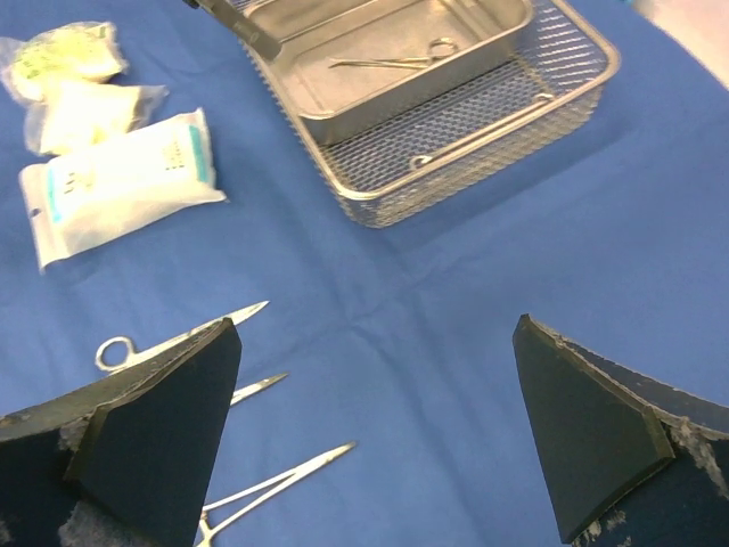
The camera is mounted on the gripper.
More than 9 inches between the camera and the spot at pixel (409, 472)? Yep
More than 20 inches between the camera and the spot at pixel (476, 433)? Nope
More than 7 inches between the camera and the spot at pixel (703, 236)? Yep
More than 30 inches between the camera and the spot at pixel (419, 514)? Nope
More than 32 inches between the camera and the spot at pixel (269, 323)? Nope
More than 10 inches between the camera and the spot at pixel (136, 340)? Yep
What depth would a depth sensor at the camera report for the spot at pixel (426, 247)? 15.7 inches
